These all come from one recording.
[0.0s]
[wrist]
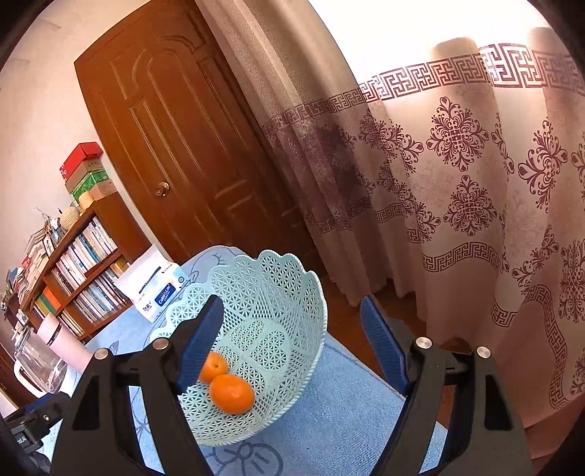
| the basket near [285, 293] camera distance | 24 centimetres |
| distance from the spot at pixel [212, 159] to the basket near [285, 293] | 98 centimetres |
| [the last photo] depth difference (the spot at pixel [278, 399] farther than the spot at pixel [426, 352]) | 9 centimetres |
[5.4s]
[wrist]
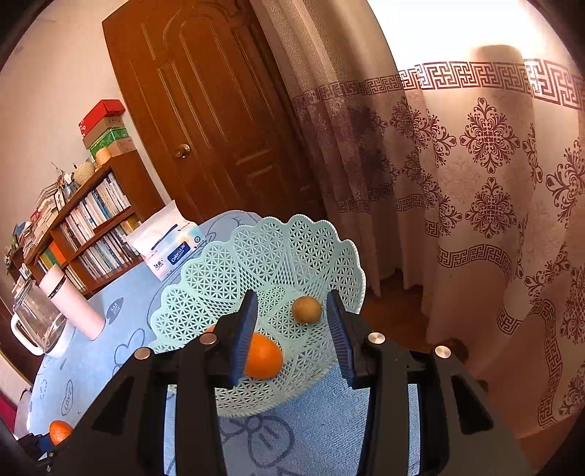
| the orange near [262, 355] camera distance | 15 centimetres |
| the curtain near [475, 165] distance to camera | 30 centimetres |
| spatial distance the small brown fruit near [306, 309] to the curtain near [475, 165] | 41 centimetres |
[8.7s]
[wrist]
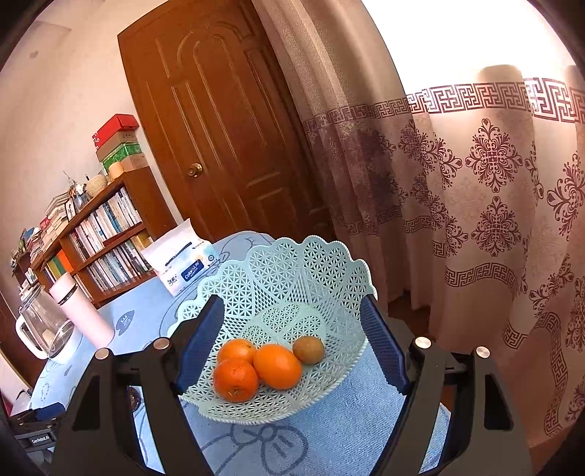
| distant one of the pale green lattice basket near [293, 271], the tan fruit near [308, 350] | the pale green lattice basket |
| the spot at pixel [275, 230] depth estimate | 123 centimetres |
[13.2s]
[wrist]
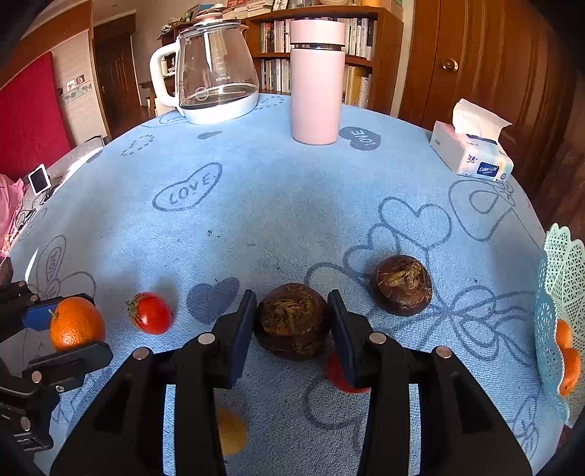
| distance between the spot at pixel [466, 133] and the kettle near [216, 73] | 40 centimetres |
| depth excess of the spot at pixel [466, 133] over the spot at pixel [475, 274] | 8 centimetres |
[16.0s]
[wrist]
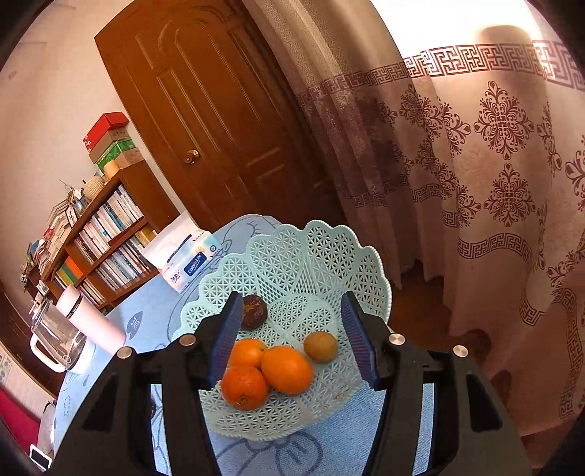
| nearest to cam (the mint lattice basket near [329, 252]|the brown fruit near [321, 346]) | the brown fruit |
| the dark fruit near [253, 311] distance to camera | 23 centimetres |
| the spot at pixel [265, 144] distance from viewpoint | 103 centimetres |
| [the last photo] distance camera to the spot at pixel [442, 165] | 42 centimetres |
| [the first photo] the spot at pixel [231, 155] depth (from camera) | 104 centimetres |
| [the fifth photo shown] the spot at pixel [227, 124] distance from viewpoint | 96 centimetres |
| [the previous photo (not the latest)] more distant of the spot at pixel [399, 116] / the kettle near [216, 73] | the spot at pixel [399, 116] |
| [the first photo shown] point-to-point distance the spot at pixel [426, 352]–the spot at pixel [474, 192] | 45 centimetres |
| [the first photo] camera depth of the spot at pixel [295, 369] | 17 centimetres |
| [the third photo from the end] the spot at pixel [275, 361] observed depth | 16 centimetres |
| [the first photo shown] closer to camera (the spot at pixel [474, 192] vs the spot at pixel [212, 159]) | the spot at pixel [474, 192] |
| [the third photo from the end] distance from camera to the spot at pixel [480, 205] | 33 centimetres |
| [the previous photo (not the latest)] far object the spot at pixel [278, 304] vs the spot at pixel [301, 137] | the spot at pixel [301, 137] |
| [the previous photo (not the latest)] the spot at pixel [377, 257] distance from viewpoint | 16 centimetres |
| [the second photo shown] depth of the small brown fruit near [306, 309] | 19 centimetres |
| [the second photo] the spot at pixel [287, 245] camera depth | 26 centimetres |
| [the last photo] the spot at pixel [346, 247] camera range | 20 centimetres |
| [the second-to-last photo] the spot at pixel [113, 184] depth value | 22 centimetres |
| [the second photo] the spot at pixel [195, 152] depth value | 101 centimetres |
